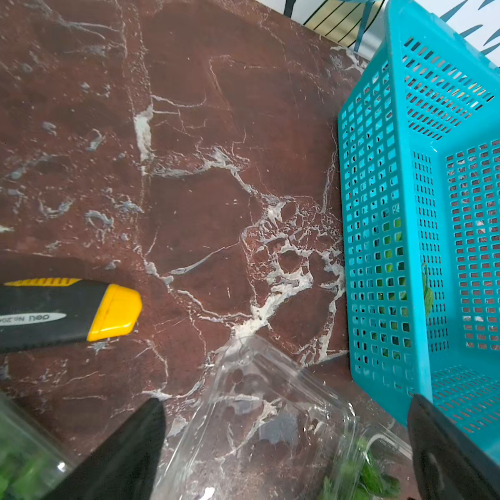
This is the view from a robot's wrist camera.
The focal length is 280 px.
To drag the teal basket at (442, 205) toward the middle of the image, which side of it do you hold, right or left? Left.
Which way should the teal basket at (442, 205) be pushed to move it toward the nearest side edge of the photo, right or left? Right.
